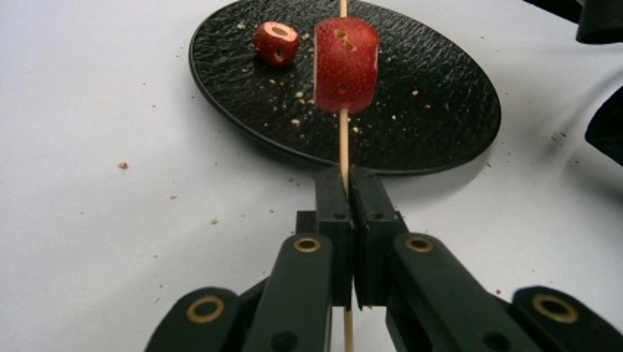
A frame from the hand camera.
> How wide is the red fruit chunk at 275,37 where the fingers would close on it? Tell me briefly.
Side to side, the width of the red fruit chunk at 275,37 is about 0.028 meters.
